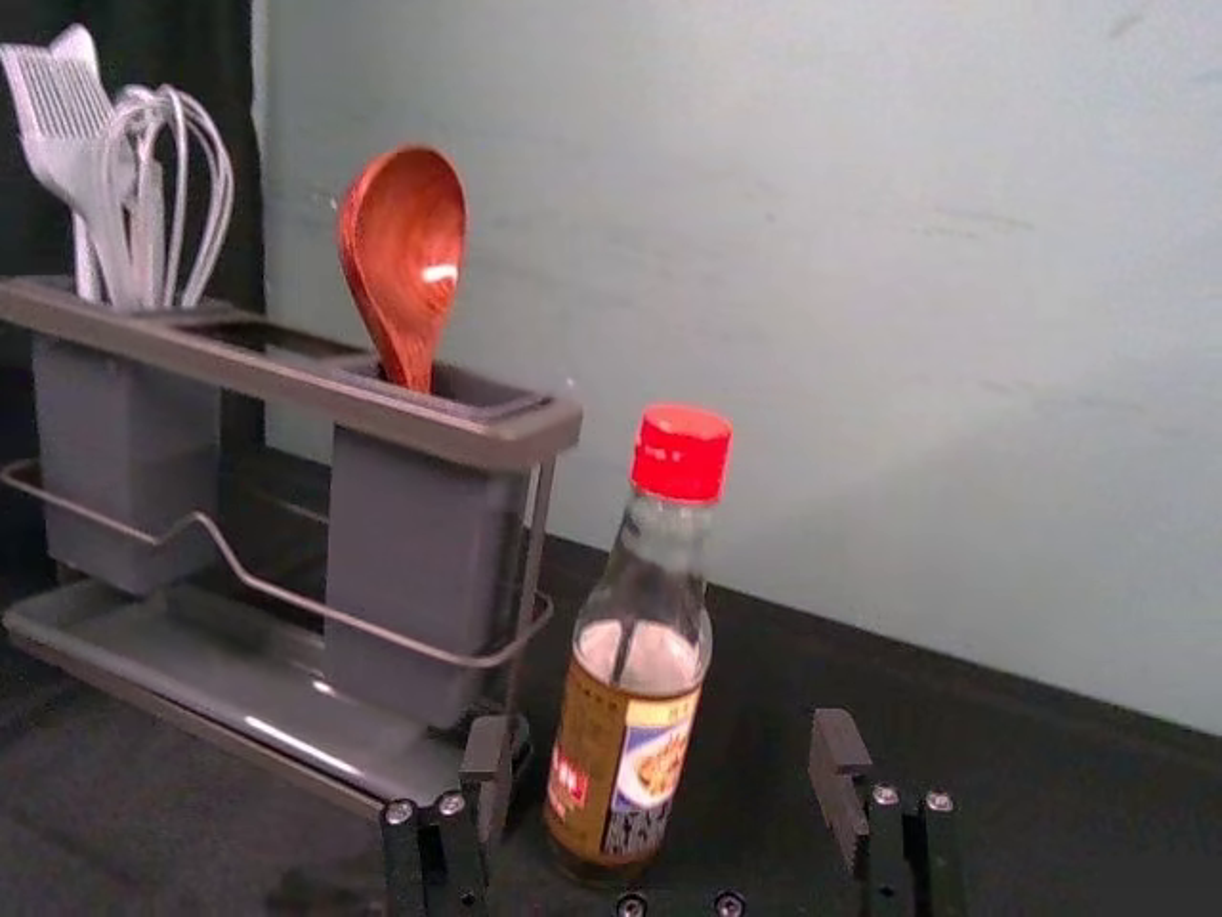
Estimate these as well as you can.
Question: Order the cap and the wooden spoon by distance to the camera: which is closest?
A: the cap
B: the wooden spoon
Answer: A

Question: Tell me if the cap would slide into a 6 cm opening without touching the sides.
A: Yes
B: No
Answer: A

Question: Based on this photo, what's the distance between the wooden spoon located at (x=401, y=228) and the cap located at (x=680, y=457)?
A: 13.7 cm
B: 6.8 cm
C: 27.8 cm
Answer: A

